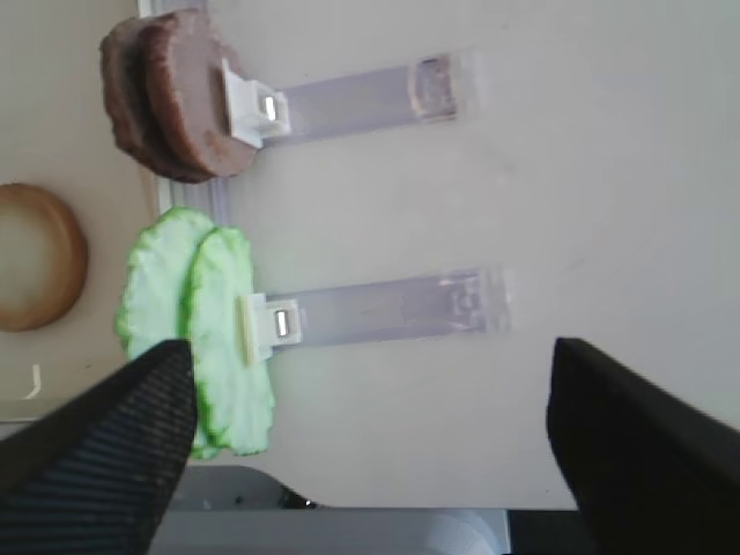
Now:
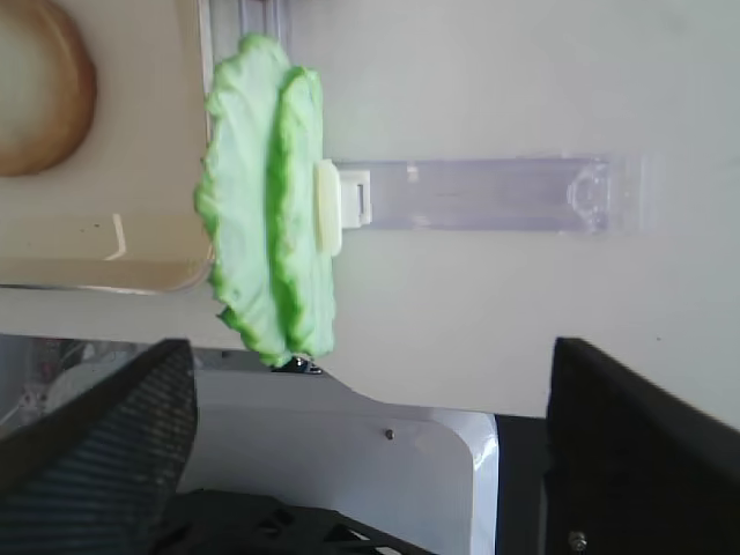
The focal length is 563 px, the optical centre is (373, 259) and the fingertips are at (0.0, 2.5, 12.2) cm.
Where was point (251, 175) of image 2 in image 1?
[164, 305]
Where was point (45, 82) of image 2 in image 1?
[48, 256]
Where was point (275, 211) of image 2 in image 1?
[184, 331]
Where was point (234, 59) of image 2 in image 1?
[151, 227]
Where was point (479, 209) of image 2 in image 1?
[385, 322]
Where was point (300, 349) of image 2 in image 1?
[220, 444]
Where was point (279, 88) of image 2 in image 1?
[197, 243]
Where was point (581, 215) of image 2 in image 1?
[463, 320]
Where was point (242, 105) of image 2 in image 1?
[156, 257]
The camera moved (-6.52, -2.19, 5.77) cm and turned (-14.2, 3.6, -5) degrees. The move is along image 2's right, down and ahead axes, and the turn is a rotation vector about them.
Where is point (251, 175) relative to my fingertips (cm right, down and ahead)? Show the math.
Match in image 1: (164, 305)
Lens distortion: small
Corrected for the turn = (164, 305) rotated by (14.2, -3.6, 5) degrees = (122, 143)
Disparity in x = 122 − 251 = -129 px
Pixels from centre = 122 − 373 = -251 px
Depth = (focal length × move right − pixels from centre × move ahead) ÷ disparity = (563 × (-6.52) − (-251) × 5.77) ÷ (-129) = (-3670.76 − (-1448.27)) ÷ (-129) = -2222.49 ÷ (-129) = 17.2 cm
Right of the camera = (x − centre x) × depth ÷ focal length = (251 − 373) × 17.2 ÷ 563 = -3.7 cm
Down from the camera = (y − centre y) × depth ÷ focal length = (175 − 259) × 17.2 ÷ 563 = -2.6 cm
From the fingertips = (right, down, depth) − fingertips = (-3.7, -2.6, 17.2) − (0.0, 2.5, 12.2) = (-3.7, -5.1, 5.0) cm
Between the fingers? no
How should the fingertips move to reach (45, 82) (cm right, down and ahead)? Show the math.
Match in image 1: (48, 256)
Lens distortion: small
Corrected for the turn = (48, 256) rotated by (14.2, -3.6, 5) degrees = (-8, 77)
Disparity in x = -8 − 45 = -53 px
Pixels from centre = -8 − 373 = -381 px
Depth = (focal length × move right − pixels from centre × move ahead) ÷ disparity = (563 × (-6.52) − (-381) × 5.77) ÷ (-53) = (-3670.76 − (-2198.37)) ÷ (-53) = -1472.39 ÷ (-53) = 27.8 cm
Right of the camera ≈ -16.0 cm
Down from the camera ≈ -8.6 cm
From the fingertips = (right, down, depth) − fingertips = (-16.0, -8.6, 27.8) − (0.0, 2.5, 12.2) = (-16.0, -11.1, 15.6) cm
Between the fingers? no
